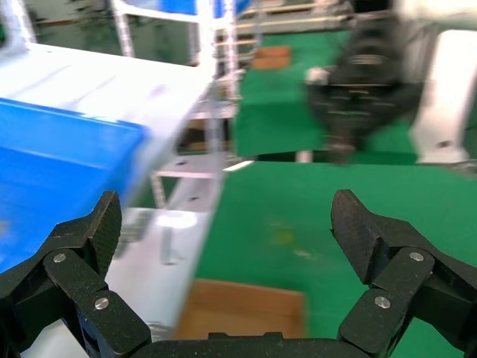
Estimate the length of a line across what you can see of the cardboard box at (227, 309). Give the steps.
True size ≈ 19.0 cm
Edges: (185, 309), (304, 309)
Apparent size = 304 - 185 = 119 px
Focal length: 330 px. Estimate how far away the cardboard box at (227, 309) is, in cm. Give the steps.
Depth = focal length × true size / apparent size = 330 × 19.0 / 119 = 52.7 cm
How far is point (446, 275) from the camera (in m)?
0.101
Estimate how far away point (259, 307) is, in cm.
53.5
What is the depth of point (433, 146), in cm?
176.7
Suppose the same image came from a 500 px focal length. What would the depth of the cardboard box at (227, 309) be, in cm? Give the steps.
Depth = focal length × true size / apparent size = 500 × 19.0 / 119 = 79.8 cm
